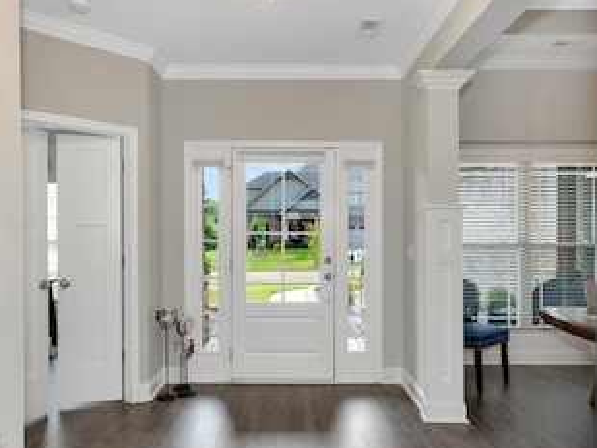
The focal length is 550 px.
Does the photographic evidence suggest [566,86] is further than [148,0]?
Yes

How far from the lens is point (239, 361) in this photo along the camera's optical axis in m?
4.62

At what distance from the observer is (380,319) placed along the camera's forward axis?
458cm

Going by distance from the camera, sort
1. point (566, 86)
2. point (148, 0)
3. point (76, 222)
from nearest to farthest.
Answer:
point (148, 0)
point (76, 222)
point (566, 86)

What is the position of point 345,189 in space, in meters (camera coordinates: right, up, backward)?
(0.41, 0.29, -4.61)

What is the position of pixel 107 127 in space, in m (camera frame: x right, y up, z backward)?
(-1.37, 0.69, -3.97)

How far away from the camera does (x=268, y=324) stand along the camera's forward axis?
15.2 feet

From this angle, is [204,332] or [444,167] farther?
[204,332]

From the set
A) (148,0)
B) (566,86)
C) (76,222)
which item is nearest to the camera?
(148,0)

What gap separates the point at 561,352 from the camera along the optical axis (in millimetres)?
5138

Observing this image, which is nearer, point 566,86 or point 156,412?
point 156,412

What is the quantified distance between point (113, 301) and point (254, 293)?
1.15m

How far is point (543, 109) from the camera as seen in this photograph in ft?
16.7

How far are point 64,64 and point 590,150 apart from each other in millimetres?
4533

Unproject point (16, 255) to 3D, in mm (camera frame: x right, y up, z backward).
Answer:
(-1116, -126, -2179)

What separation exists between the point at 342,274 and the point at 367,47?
1.82 meters

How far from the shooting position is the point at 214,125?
4.61 meters

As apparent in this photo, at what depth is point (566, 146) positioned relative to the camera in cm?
512

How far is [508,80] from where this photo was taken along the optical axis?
5.08 meters

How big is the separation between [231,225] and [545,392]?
2.90 meters

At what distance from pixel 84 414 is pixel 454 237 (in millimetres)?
2885

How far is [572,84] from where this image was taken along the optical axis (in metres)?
5.05

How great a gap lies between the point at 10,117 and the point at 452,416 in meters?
3.13
